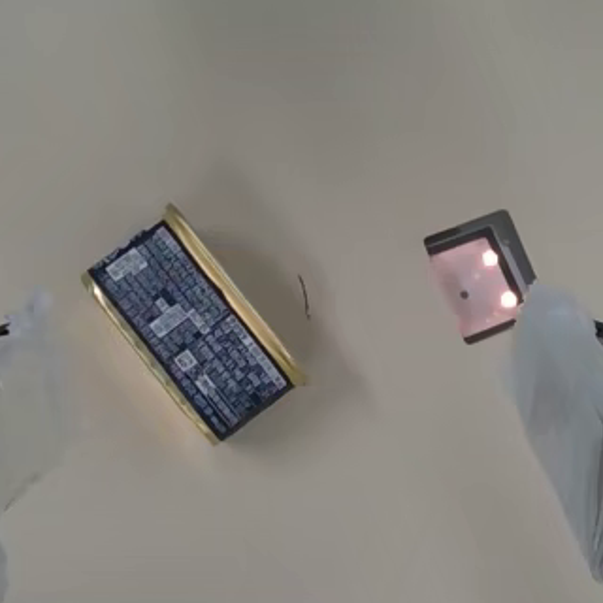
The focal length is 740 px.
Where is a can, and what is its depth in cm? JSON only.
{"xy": [195, 332], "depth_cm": 31.6}
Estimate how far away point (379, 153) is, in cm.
39.4
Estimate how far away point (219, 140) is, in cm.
38.1
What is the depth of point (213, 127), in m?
0.382
